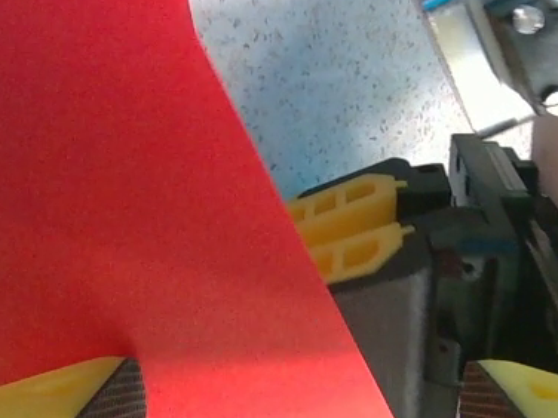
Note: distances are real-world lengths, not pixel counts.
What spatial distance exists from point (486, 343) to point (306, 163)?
0.319 ft

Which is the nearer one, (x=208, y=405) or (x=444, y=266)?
(x=208, y=405)

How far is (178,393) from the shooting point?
0.101 metres

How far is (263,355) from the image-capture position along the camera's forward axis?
102mm

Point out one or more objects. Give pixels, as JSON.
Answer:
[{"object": "sheet", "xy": [27, 117]}]

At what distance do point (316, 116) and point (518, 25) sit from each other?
0.372ft

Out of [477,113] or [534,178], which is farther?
[534,178]

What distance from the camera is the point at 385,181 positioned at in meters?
0.176

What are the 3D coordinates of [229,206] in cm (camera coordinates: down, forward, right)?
(0.0, 9.1, -0.8)

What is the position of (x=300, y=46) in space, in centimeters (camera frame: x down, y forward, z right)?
(-6.0, 20.9, 0.8)

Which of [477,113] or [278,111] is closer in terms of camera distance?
[477,113]

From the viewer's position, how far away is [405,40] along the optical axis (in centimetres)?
26.5

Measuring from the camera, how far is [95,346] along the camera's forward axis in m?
0.098

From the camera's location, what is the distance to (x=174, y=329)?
9.7 centimetres

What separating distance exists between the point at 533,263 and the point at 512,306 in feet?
0.038

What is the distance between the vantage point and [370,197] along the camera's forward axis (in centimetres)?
17.3

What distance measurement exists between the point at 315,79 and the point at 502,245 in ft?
0.355

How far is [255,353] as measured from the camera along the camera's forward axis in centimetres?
10.1
